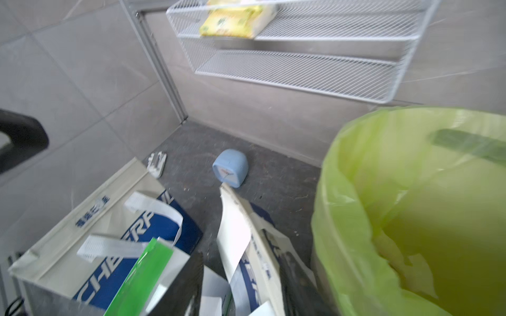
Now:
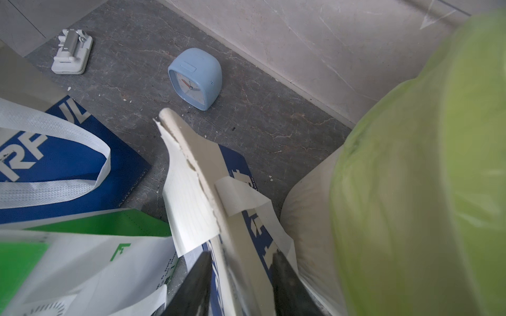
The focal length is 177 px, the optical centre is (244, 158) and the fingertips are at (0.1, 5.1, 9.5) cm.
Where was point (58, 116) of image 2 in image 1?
[160, 201]
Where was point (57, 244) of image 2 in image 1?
[175, 251]
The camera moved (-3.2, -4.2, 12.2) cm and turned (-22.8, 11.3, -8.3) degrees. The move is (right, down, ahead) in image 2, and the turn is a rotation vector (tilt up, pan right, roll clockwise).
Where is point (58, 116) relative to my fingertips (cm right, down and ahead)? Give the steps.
Same point in image 1: (160, 201)
Lens distortion: small
With the camera's turn undone = (160, 201) rotated by (22.8, -11.3, 8.3) degrees = (111, 113)
Shift in x = 111 - 58 = 53 px
Pixels from centre = 111 - 244 = -133 px
Depth = (focal length × move right - pixels from centre × move ahead) / shift = (177 × (-3.2) - (-133) × 12.2) / 53 = (-566.4 - (-1622.6)) / 53 = 1056.2 / 53 = 19.9 cm
Right of the camera ≈ -20.9 cm
Down from the camera ≈ -4.4 cm
Offset = (right, down, depth) - fingertips = (-20.9, -4.4, 19.9) - (0.1, 5.1, 9.5) = (-21.0, -9.5, 10.4) cm
Would closing now pinch that exact spot? no
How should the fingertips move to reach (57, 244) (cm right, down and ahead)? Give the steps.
Same point in image 1: (175, 251)
Lens distortion: small
With the camera's turn undone = (175, 251) rotated by (22.8, -11.3, 8.3) degrees = (133, 165)
Shift in y = 165 - 244 = -79 px
Pixels from centre = 165 - 158 = 7 px
Depth = (focal length × move down - pixels from centre × move ahead) / shift = (177 × (-4.2) - 7 × 12.2) / (-79) = (-743.4 - 85.4) / (-79) = -828.8 / (-79) = 10.5 cm
Right of the camera ≈ -11.1 cm
Down from the camera ≈ 4.8 cm
Offset = (right, down, depth) - fingertips = (-11.1, 4.8, 10.5) - (0.1, 5.1, 9.5) = (-11.2, -0.3, 1.0) cm
Would closing now pinch that exact spot? no
